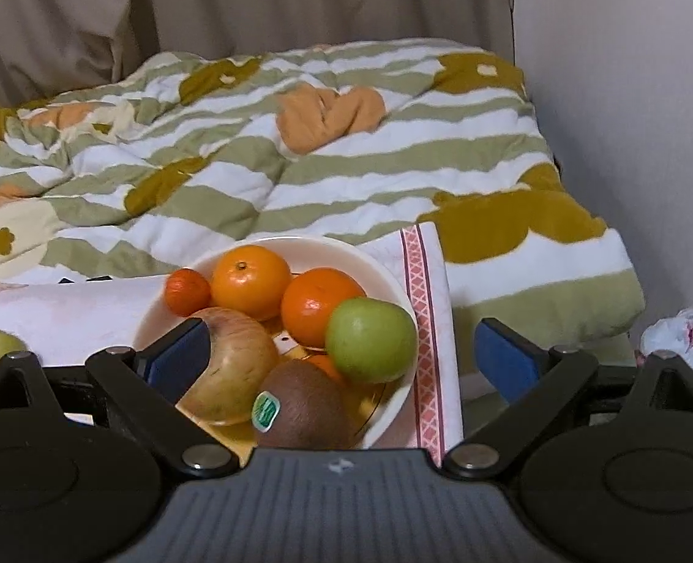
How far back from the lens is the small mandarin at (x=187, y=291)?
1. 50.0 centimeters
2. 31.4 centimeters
2
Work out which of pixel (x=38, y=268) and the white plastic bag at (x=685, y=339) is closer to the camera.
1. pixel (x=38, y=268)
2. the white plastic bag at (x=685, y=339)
2
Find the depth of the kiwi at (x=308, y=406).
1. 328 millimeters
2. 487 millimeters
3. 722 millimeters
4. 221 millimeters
4
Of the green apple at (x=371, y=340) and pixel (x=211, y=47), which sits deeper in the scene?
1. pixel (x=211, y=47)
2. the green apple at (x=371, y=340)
1
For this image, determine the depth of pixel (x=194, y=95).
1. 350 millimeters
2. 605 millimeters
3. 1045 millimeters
3
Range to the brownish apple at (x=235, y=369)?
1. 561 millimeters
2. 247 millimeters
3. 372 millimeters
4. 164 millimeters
2
